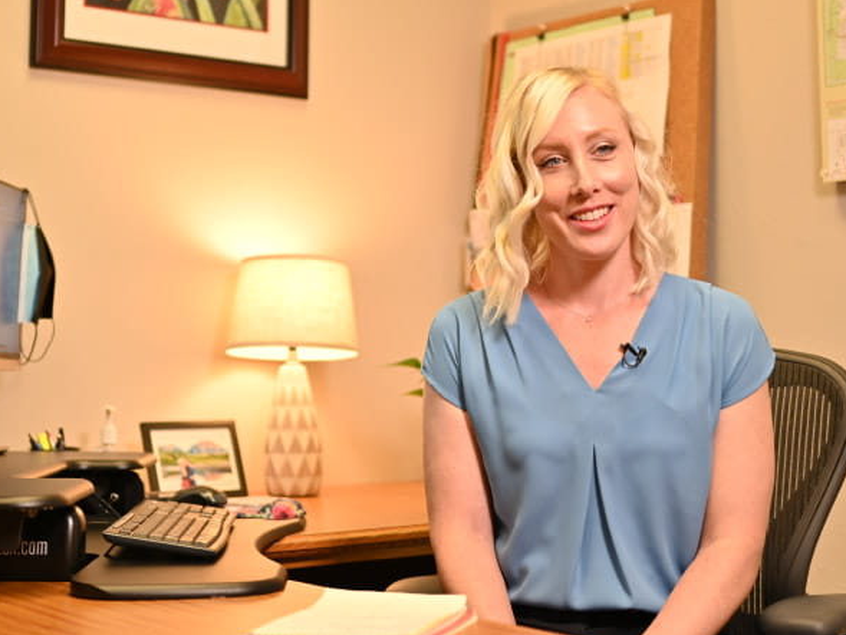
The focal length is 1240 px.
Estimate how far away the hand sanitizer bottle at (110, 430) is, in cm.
247.3
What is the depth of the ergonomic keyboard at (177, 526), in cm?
149.4
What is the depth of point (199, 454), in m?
2.600
